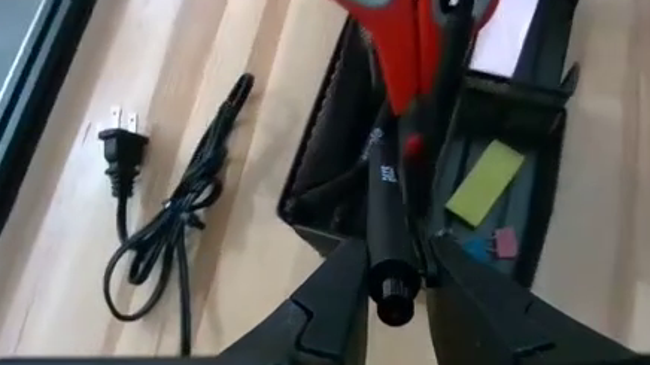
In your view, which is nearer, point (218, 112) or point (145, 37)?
point (218, 112)

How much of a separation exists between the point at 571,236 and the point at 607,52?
11.3 centimetres

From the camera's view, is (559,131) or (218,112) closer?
(559,131)

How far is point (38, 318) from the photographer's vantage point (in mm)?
284

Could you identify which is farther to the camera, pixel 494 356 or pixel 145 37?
pixel 145 37

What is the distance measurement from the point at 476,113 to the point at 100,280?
0.233 m

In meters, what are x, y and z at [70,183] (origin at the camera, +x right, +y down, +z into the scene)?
(-0.155, 0.001, 0.306)

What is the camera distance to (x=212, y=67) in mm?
315

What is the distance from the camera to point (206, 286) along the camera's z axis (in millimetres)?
272

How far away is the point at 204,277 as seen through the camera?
0.899 feet

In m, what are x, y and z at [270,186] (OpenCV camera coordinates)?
(-0.031, 0.003, 0.284)

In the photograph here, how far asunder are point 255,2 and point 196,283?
0.186 meters

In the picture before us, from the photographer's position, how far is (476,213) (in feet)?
0.812

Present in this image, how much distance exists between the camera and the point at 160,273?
27.4 cm

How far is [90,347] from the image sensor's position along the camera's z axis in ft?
0.896

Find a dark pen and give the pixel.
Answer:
(385, 228)

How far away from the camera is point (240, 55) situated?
1.032ft

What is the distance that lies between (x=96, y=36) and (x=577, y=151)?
317 mm
